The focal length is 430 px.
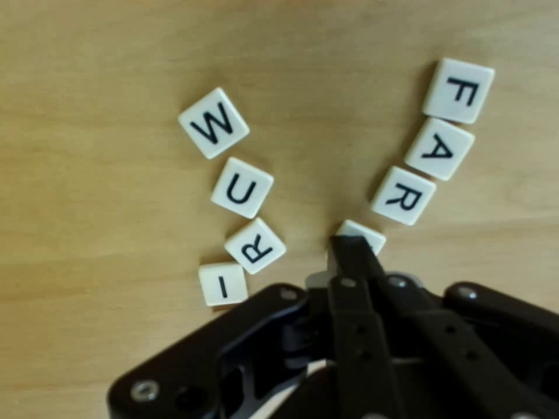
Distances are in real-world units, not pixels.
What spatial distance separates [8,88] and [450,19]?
0.494 feet

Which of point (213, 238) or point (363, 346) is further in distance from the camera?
point (213, 238)

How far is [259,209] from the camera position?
168 millimetres

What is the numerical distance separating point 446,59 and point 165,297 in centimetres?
14.3

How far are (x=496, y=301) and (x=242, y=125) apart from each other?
0.096m

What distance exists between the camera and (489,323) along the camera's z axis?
0.368 feet

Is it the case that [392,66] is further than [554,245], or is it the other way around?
[554,245]

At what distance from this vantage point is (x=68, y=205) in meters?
0.165

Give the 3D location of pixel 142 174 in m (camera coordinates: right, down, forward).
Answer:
(-0.052, -0.013, 0.161)

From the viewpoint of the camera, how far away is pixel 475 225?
0.173 meters

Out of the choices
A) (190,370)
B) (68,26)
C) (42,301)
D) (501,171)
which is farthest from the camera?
(42,301)

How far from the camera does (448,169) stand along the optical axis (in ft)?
0.518

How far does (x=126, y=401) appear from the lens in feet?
0.265

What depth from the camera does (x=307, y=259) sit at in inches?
6.99

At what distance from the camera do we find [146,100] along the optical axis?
149mm

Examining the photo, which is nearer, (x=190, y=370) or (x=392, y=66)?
(x=190, y=370)

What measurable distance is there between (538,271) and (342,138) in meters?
0.104

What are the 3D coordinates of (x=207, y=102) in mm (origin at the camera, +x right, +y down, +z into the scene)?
(-25, -36, 145)

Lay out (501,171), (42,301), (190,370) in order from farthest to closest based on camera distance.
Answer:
(42,301) > (501,171) > (190,370)

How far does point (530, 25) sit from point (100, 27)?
0.141 metres

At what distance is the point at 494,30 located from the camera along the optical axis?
142mm

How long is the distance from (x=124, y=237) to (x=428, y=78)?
129 mm

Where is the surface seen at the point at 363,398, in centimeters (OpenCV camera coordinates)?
(1.4, 3.3, 7.4)
